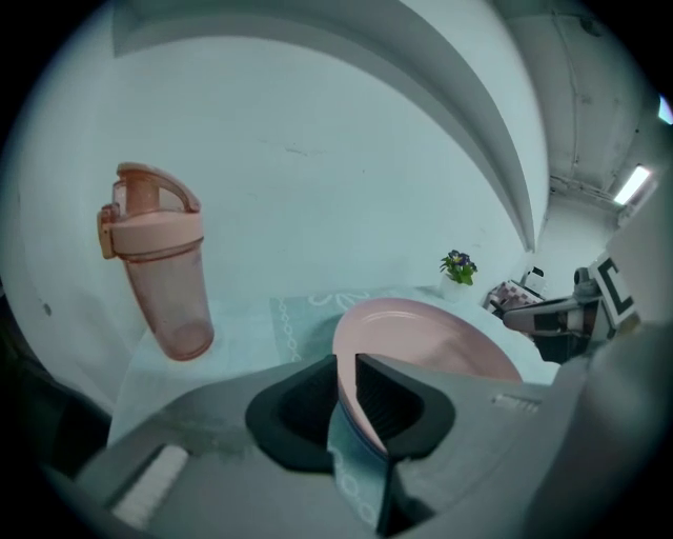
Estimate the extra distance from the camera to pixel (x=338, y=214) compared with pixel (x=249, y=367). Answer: around 25 centimetres
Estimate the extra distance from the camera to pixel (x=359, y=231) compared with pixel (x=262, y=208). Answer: around 12 centimetres
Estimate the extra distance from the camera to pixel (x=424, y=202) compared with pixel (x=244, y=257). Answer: around 16 centimetres
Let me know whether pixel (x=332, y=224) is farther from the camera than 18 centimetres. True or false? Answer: true
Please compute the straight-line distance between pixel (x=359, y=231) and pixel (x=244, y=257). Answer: around 30 centimetres
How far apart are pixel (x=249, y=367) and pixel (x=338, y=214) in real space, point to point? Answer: around 37 centimetres
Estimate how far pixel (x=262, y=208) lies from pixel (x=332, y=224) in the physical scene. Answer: around 17 centimetres
